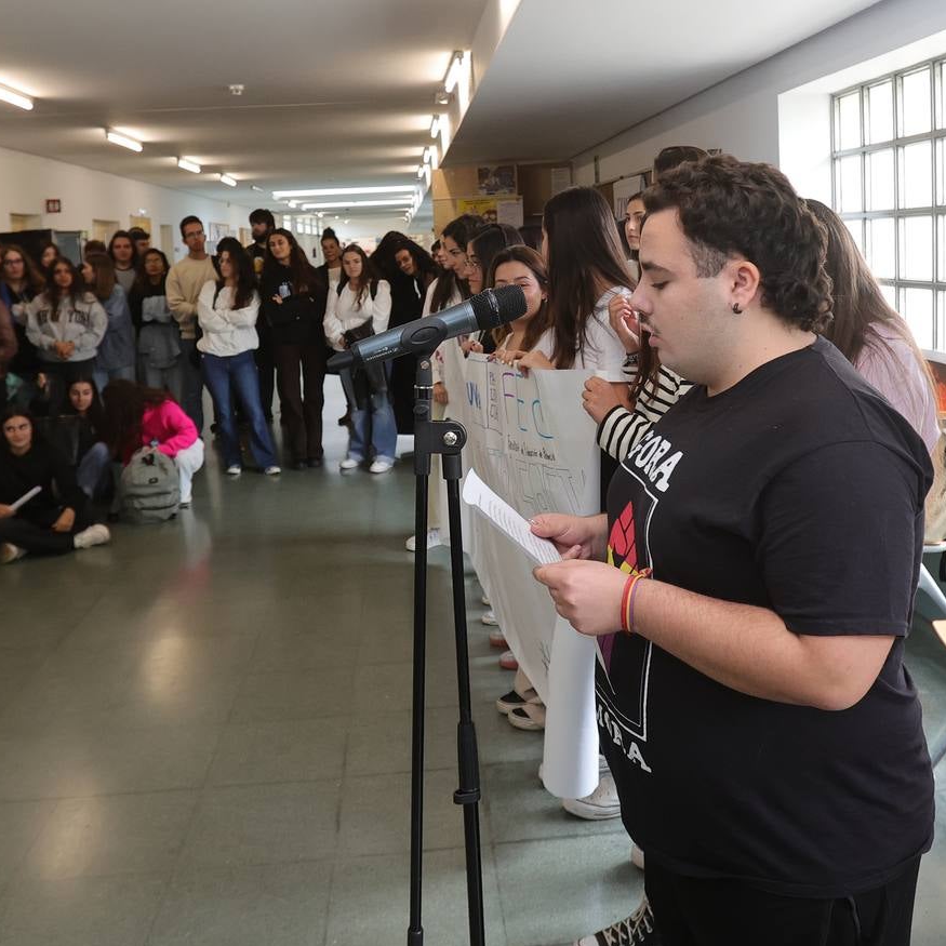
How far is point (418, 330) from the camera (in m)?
1.950
